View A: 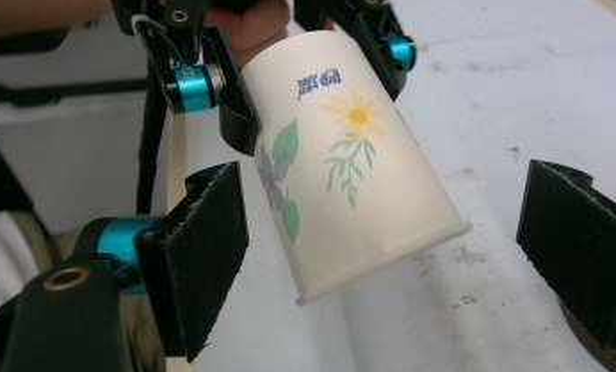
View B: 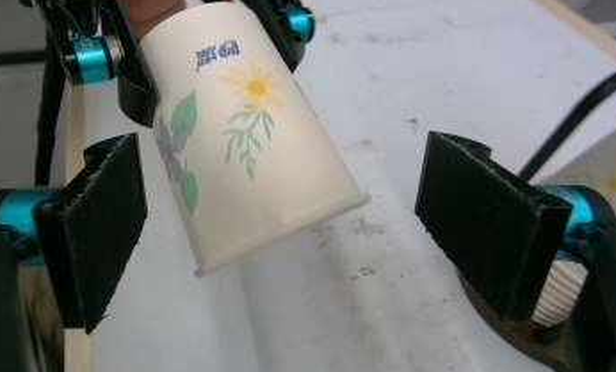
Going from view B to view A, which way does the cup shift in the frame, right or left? right
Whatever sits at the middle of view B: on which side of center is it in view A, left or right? right
